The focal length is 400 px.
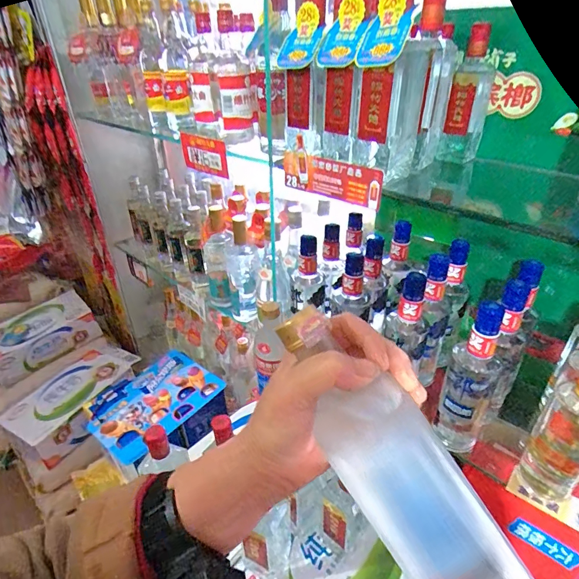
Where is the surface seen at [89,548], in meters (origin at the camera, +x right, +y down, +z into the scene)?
(-0.132, 0.171, 0.264)

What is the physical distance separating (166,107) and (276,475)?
85.1 centimetres

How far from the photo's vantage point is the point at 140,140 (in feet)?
3.65

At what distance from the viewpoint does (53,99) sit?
95.2 cm

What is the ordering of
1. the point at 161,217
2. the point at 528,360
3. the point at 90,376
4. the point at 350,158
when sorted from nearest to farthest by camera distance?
the point at 350,158
the point at 528,360
the point at 161,217
the point at 90,376

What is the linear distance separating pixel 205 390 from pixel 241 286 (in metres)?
0.32

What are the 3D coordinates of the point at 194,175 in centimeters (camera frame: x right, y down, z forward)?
(-26.7, -32.2, 112.5)

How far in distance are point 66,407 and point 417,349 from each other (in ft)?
3.32

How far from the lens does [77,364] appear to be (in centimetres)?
127.8

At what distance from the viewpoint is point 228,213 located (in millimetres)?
910

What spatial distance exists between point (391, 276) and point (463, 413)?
308mm

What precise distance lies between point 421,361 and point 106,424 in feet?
2.40

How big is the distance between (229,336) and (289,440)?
0.95 meters

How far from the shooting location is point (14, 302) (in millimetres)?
1427

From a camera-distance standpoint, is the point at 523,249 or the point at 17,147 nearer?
the point at 523,249

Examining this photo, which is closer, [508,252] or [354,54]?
[354,54]

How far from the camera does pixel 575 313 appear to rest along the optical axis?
0.67 m

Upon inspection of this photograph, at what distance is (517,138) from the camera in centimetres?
62.5

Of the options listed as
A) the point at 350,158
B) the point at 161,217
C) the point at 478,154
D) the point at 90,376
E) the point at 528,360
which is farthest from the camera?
the point at 90,376

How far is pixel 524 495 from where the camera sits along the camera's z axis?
575mm

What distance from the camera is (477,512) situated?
11.13 inches

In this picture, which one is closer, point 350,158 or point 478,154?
point 350,158

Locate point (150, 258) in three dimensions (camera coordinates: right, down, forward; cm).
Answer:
(-39.2, -8.9, 112.6)
